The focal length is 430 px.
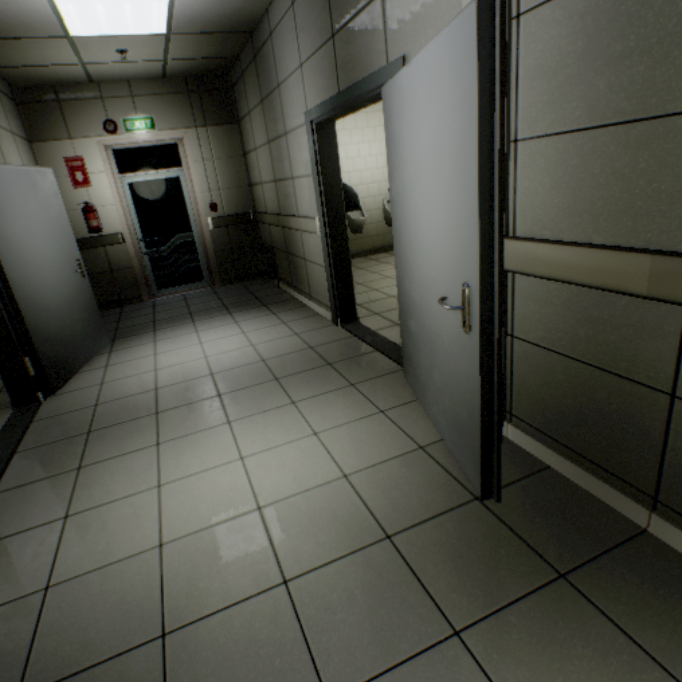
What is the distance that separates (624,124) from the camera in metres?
1.56

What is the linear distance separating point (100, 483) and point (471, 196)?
8.67 feet

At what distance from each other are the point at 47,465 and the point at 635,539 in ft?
11.2

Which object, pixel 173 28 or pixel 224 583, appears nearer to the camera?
pixel 224 583

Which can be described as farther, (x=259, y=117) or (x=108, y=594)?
(x=259, y=117)

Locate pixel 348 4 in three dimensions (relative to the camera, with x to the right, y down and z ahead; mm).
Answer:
(48, -2388, 3043)

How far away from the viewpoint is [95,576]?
6.45 feet

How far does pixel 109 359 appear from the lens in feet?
15.6

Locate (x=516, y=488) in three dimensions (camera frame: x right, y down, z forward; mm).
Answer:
(880, 741, 2195)

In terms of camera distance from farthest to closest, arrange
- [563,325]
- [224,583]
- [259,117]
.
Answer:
[259,117] → [563,325] → [224,583]

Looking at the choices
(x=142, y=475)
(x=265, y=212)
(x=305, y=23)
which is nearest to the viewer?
(x=142, y=475)

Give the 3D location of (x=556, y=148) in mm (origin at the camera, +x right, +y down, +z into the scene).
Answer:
(907, -814, 1835)

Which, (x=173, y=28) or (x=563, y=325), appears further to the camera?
(x=173, y=28)

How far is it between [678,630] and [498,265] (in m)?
1.39

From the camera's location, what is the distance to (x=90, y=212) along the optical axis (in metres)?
6.44

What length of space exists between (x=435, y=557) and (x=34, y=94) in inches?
302

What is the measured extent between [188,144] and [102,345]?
3.73 meters

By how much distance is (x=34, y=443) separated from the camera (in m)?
3.19

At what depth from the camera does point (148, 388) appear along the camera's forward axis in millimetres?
3880

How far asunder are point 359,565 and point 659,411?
1.37m

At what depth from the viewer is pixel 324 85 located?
372 cm

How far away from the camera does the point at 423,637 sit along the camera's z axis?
1557 millimetres

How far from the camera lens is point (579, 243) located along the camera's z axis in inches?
71.0
